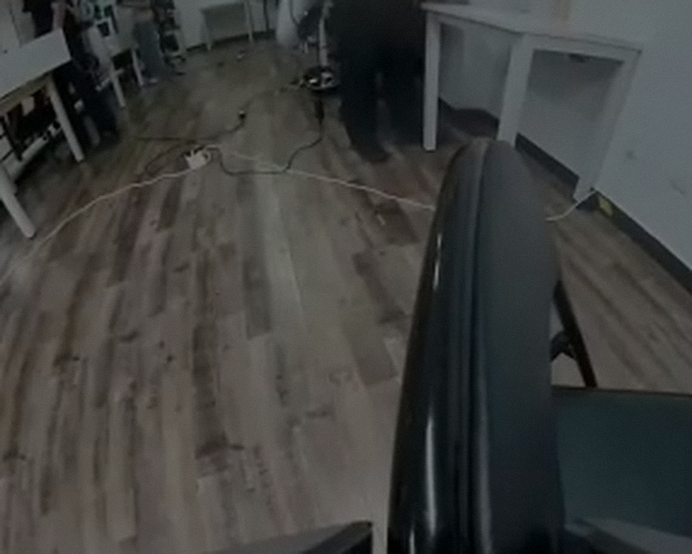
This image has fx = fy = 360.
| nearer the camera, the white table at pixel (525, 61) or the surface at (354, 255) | white table at pixel (525, 61) |
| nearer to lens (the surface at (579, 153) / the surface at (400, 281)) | surface at (400, 281) |
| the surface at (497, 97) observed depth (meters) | 2.17 |
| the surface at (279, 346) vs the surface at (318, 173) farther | surface at (318, 173) |
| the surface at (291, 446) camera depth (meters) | 0.91 |
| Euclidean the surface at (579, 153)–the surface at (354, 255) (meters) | 1.22 |
